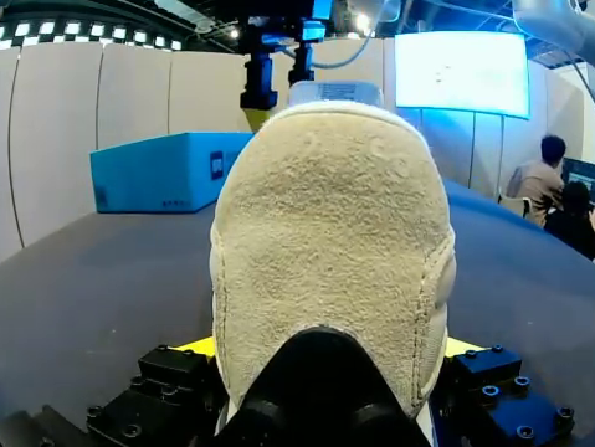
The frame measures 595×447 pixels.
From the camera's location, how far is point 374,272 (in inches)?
2.62

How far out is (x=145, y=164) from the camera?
424mm

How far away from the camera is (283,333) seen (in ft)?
0.221

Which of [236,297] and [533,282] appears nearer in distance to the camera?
[236,297]

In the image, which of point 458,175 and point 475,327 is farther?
point 458,175

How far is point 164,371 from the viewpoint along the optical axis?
0.226 ft

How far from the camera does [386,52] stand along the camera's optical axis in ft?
6.221

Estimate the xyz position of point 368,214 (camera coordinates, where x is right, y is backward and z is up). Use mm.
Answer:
(19, -68, 3)

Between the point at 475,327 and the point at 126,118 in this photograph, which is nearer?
the point at 475,327

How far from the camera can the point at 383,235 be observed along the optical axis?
67 mm

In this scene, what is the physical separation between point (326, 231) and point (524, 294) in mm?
227

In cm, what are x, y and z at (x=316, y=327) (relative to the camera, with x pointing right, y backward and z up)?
(0.4, -6.5, -2.7)

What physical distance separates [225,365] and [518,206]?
6.571ft

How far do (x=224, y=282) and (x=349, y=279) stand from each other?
37mm

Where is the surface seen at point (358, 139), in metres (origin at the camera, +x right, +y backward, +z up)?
(0.016, -0.067, 0.023)

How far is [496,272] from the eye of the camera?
0.690ft

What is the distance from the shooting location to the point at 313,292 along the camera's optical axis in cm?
6.8

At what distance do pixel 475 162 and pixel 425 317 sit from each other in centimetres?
232.3

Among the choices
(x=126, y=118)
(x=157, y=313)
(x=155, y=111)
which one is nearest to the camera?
(x=157, y=313)

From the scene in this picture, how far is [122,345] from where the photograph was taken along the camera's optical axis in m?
0.136

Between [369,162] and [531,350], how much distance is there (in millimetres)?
171

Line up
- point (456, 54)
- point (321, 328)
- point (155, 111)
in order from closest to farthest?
point (321, 328) < point (456, 54) < point (155, 111)

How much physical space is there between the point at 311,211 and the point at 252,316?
0.110 feet
